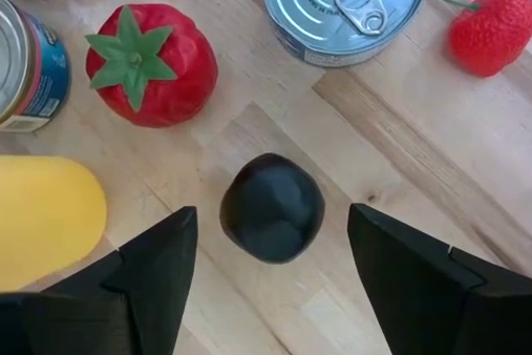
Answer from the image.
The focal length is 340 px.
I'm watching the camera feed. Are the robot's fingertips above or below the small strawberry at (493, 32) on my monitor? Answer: In the frame, the robot's fingertips are below the small strawberry at (493, 32).
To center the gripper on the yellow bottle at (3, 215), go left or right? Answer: With respect to the fingers, the yellow bottle at (3, 215) is located on the left.
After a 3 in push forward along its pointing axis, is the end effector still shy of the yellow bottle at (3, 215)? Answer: no
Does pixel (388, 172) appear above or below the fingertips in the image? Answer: In the image, pixel (388, 172) is above the fingertips.
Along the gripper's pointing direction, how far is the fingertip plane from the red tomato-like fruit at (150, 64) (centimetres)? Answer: Measured along the approach axis, the fingertips are short of the red tomato-like fruit at (150, 64) by 7.1 cm.
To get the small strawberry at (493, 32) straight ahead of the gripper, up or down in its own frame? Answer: In the gripper's own frame, the vertical direction toward the small strawberry at (493, 32) is up.
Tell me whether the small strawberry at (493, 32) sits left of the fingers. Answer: no
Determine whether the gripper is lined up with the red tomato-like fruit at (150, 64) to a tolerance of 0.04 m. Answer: no
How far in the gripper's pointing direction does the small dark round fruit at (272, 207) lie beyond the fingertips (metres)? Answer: Along where the gripper points, the separation between its tips and the small dark round fruit at (272, 207) is 0.049 m.
